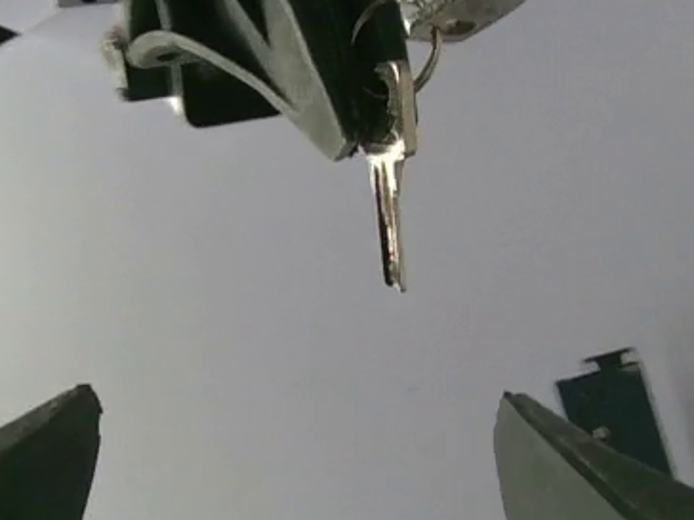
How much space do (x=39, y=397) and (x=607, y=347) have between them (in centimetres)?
69.6

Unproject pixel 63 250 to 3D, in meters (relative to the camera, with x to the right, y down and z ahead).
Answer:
(-0.369, -0.012, 0.966)

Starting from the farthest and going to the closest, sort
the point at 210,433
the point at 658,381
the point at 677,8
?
the point at 210,433 > the point at 677,8 > the point at 658,381

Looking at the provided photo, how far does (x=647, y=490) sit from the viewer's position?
0.303ft

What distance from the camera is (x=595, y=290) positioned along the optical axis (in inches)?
27.06

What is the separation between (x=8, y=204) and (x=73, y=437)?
38.70 inches

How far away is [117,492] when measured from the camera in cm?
87.0

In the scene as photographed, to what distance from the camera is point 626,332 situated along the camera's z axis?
26.45 inches

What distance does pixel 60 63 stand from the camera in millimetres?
1018

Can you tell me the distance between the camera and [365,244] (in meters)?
0.792

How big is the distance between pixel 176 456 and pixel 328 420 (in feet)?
0.657

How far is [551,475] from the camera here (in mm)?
112

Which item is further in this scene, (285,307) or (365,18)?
(285,307)

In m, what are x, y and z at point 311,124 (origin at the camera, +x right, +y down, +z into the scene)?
(-0.006, -0.024, 0.136)

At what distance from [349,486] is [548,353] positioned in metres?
0.244

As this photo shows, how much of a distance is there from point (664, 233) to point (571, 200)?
8.7cm

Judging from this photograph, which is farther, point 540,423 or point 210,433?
point 210,433

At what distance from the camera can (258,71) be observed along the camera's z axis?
0.156 meters

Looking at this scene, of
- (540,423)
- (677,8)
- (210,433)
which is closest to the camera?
(540,423)

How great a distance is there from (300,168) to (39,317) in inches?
16.17

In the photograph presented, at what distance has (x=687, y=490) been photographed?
0.092m

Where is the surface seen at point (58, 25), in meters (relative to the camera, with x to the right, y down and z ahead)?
(-0.395, -0.319, 1.032)

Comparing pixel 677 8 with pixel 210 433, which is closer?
pixel 677 8
